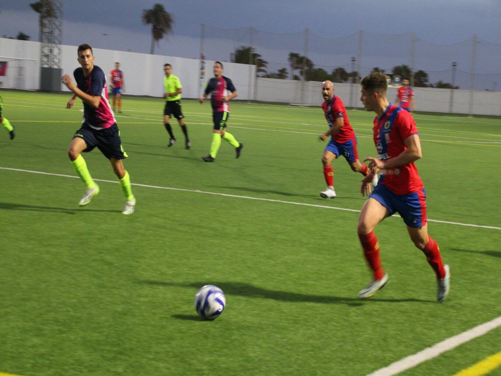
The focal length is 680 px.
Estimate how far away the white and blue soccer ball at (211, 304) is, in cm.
504.7
